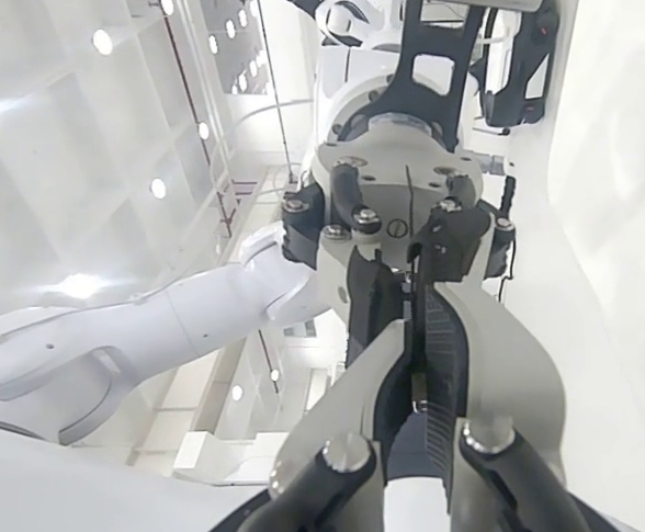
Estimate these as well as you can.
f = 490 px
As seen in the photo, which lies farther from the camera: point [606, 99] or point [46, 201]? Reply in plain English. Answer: I think point [46, 201].
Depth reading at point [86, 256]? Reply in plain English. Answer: Close to 5.74 m.
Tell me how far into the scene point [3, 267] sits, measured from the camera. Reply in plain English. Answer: I'd estimate 5.01 m.
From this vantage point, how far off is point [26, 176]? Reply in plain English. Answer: The depth is 5.17 m.
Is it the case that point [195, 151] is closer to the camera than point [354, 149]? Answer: Nope
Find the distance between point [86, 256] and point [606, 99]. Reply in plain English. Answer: I'd say 5.97 m.
